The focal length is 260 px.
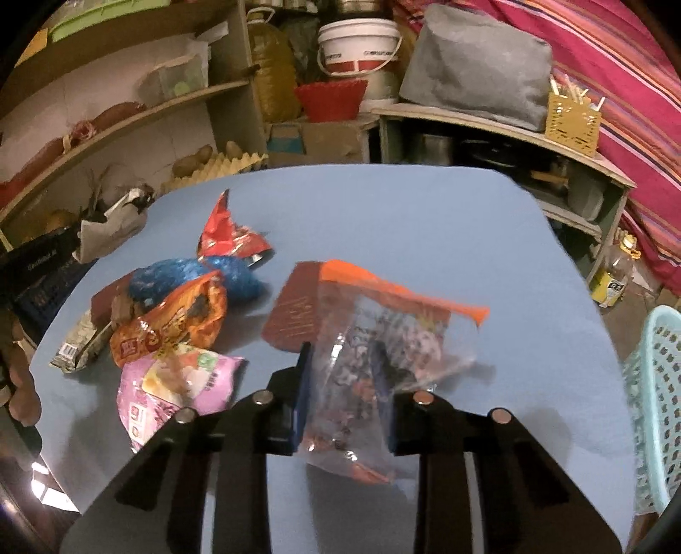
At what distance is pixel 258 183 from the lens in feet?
1.282

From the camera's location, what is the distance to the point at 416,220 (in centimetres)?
27.7

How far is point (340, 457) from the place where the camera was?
9.2cm

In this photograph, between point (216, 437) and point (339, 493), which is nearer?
point (216, 437)

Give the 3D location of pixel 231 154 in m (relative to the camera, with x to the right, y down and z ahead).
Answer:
(-0.354, -0.403, 0.718)

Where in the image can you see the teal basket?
[655,383]

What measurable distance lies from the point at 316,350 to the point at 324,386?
0.016 meters

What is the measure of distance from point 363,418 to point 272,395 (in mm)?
40

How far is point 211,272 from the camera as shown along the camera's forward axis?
0.164 metres

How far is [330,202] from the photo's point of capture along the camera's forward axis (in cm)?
32.2

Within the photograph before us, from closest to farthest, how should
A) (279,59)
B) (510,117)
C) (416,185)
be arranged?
1. (416,185)
2. (510,117)
3. (279,59)

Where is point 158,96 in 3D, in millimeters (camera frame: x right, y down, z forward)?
(-476, -476, 425)

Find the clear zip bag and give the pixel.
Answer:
(382, 336)

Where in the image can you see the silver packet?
(78,345)

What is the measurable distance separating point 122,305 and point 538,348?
1.130 feet

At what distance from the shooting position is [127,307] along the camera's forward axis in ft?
0.584

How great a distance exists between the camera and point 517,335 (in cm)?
15.9

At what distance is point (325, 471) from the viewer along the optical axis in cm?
11.4

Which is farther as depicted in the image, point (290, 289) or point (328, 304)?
point (290, 289)

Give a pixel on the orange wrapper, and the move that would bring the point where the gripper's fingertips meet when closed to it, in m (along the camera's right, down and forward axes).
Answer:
(170, 319), offset (-0.132, -0.006, 0.038)

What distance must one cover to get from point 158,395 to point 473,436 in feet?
0.502
